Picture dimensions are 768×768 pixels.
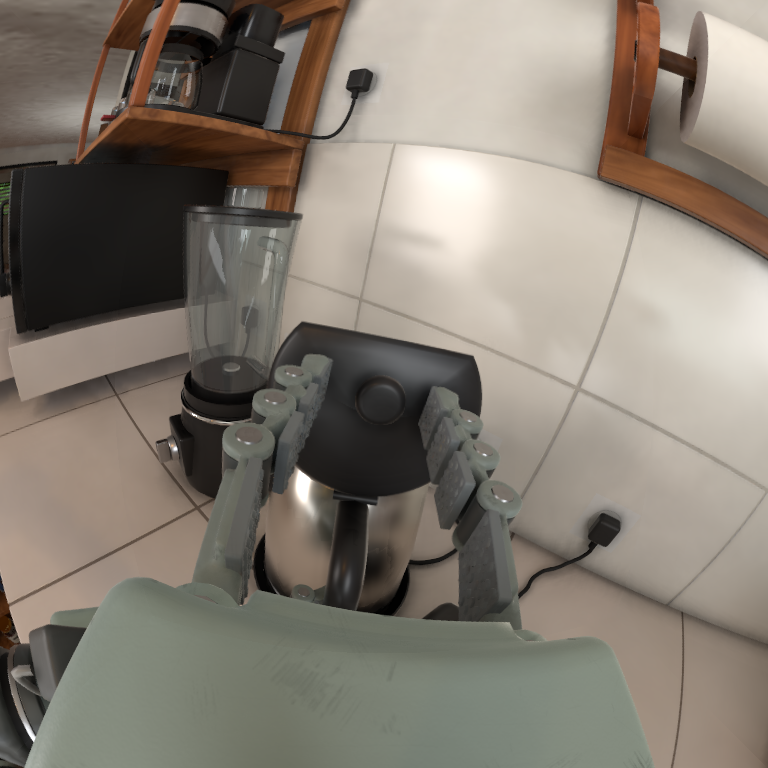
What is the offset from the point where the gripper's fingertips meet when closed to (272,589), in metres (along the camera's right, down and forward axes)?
(-0.110, 0.198, 0.145)

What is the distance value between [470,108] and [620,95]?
0.195 metres

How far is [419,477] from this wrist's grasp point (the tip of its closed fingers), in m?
0.069

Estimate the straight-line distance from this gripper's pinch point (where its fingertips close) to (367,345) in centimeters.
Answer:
3.8

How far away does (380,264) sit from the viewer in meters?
0.471

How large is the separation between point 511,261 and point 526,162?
0.126 meters

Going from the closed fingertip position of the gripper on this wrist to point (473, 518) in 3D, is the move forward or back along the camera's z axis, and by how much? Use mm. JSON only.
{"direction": "back", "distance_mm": 53}

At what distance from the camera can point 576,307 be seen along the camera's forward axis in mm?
343

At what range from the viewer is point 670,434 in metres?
0.308

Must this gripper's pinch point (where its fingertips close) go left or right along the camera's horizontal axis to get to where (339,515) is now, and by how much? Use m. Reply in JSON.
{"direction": "left", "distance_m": 0.023}

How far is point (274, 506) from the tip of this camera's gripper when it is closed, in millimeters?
161

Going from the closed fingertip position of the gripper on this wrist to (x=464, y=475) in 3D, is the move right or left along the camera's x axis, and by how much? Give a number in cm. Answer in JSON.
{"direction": "right", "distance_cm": 2.9}

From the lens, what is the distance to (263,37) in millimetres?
345

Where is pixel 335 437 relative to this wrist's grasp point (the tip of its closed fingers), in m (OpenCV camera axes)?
(-0.023, 0.017, 0.034)

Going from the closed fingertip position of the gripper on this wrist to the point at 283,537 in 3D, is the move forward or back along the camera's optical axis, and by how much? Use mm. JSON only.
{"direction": "forward", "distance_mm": 98}

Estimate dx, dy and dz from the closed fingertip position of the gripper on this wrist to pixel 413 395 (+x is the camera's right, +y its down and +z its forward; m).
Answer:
(0.019, -0.006, 0.028)

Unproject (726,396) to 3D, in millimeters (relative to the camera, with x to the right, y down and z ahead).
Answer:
(395, 14, 254)

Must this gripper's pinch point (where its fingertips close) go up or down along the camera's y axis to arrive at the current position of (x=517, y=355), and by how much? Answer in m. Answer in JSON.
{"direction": "up", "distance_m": 0.047}

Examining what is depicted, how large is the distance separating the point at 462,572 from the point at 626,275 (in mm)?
367

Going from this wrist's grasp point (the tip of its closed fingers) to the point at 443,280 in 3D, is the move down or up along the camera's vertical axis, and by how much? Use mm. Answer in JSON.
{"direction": "up", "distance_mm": 146}
